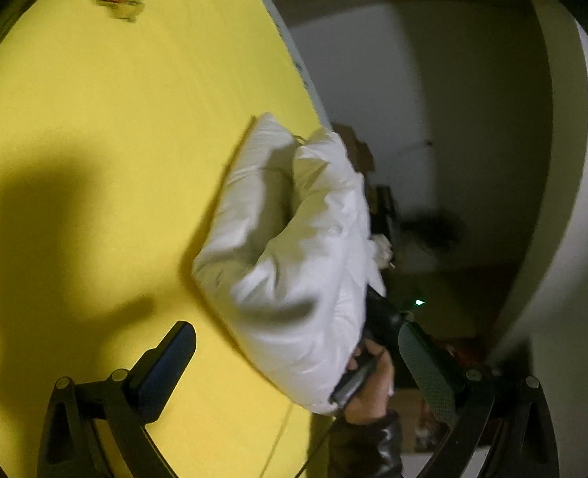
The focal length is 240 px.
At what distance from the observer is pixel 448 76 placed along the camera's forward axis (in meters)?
1.075

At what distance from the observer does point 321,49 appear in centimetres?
122.5

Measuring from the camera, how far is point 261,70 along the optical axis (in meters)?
0.258

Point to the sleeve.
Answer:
(373, 452)

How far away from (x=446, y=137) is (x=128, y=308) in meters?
1.913

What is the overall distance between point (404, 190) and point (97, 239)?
2.040 metres

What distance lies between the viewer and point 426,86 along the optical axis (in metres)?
1.194

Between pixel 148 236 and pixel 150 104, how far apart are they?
0.090m

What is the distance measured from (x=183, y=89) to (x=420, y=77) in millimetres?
1658

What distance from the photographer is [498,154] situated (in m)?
1.280

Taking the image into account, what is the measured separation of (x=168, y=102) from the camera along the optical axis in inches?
5.43

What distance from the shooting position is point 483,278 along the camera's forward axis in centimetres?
200.0

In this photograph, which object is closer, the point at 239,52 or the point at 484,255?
the point at 239,52

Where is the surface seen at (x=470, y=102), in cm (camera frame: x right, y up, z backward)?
(120.3, 95.8, -113.5)

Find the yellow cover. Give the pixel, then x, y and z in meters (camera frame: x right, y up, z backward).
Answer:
(106, 185), at (-0.104, 0.031, -0.101)

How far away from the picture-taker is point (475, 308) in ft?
6.087

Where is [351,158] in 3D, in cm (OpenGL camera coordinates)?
(31.4, 44.8, -126.5)

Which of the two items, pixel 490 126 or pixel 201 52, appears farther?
pixel 490 126

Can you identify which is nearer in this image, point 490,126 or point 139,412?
point 139,412
